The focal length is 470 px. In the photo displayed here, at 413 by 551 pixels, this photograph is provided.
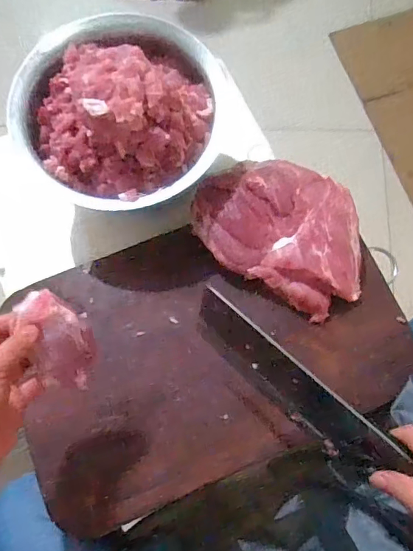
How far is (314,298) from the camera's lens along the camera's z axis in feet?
1.888

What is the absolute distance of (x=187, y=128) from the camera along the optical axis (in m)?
0.595

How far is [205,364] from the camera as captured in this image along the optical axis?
58.1 centimetres

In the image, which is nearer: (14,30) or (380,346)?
(380,346)

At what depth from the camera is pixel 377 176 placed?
116.8cm

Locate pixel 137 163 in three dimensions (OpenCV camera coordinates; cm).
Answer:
(-8.1, -13.4, 57.8)

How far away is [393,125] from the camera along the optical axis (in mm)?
1225

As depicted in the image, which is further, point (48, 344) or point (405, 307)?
point (405, 307)

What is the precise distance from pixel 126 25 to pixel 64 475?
578mm

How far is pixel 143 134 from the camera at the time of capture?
56.3 centimetres

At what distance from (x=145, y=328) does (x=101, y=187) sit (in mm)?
183

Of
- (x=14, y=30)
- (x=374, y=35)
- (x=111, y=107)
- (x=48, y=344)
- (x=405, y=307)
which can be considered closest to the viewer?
(x=48, y=344)

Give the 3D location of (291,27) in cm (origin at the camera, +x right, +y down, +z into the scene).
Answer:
(25.5, -73.5, 142.5)

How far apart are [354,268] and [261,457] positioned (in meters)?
0.262

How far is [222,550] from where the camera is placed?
508 mm

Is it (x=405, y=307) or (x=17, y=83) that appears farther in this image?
(x=405, y=307)

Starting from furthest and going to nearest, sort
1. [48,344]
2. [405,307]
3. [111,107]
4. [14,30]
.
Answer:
[14,30] → [405,307] → [111,107] → [48,344]

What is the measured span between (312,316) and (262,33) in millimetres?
1152

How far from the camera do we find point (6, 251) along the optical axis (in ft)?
2.246

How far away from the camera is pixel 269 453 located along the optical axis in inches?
21.23

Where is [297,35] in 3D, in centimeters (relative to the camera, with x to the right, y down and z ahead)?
(27.2, -70.8, 141.1)

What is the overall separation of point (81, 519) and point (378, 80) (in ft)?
4.317

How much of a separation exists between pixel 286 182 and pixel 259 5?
44.39 inches
